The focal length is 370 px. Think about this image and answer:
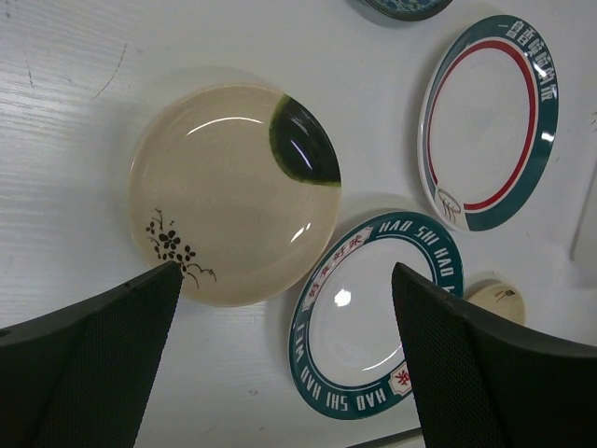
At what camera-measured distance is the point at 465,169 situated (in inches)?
14.09

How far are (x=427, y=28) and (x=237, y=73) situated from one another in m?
0.174

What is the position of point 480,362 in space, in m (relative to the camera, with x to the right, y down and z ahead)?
(0.037, 0.028, 0.075)

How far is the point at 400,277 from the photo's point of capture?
13.3 centimetres

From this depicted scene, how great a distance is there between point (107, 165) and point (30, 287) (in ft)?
0.277

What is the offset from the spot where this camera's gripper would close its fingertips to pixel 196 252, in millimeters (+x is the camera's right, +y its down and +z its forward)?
(-64, 0, 102)

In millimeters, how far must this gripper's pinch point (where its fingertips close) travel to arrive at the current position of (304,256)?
134

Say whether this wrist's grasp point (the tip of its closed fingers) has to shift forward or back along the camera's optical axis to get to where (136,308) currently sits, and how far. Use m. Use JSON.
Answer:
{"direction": "back", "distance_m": 0.041}

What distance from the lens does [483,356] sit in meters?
0.073

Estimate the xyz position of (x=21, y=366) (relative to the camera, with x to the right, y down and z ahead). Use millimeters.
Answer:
(-49, 25, 64)

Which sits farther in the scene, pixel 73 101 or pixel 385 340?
pixel 385 340

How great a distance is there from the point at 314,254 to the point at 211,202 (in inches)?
3.49

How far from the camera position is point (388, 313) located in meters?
0.352

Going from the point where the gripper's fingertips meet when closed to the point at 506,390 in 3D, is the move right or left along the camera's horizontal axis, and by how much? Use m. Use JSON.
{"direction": "right", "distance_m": 0.044}

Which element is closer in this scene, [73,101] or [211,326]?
[73,101]

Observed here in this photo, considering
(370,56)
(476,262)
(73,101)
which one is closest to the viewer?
(73,101)

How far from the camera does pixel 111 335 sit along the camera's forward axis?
0.308 feet

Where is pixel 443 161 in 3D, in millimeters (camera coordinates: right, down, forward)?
(136, -62, 341)

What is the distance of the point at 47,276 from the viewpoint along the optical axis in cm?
21.5

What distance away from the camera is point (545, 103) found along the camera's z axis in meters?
0.377

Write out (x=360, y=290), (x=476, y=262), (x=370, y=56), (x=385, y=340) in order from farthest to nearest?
(x=476, y=262)
(x=385, y=340)
(x=360, y=290)
(x=370, y=56)

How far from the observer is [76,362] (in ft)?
0.261

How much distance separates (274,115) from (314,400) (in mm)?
235

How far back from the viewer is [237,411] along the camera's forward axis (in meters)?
0.301

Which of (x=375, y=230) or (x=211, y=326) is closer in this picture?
(x=211, y=326)

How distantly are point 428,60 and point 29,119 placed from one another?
0.963ft

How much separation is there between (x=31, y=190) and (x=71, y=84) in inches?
2.48
